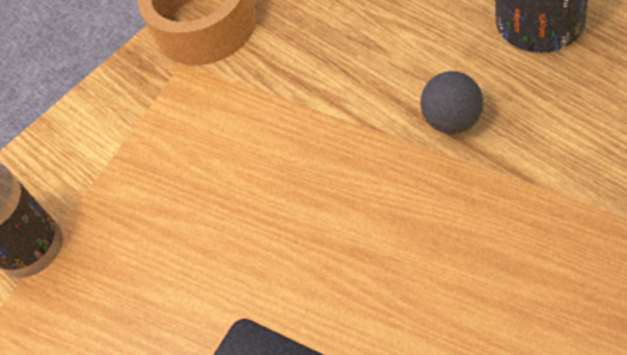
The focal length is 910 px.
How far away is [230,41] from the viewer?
870mm

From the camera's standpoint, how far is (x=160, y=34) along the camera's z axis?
0.86m

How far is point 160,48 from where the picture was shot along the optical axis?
89.1cm

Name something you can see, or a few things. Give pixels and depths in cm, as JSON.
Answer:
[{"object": "ball", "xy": [452, 103], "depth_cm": 74.7}]

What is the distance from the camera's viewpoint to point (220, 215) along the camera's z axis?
0.79m

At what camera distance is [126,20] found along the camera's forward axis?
6.143 ft

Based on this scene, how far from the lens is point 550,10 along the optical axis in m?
0.76

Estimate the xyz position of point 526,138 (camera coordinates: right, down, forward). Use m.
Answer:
(0.184, -0.034, 0.773)

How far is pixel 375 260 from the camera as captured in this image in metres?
0.74

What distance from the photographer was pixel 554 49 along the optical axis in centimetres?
80.7
